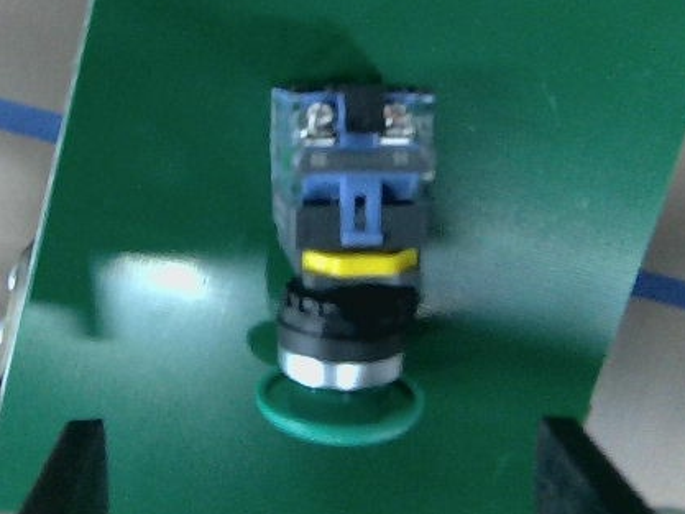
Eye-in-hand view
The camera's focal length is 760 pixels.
From the wrist cam's viewpoint, getting the tool on the yellow-capped button means going up.
The yellow-capped button lies ahead of the gripper tips, along the gripper axis, by one centimetre.
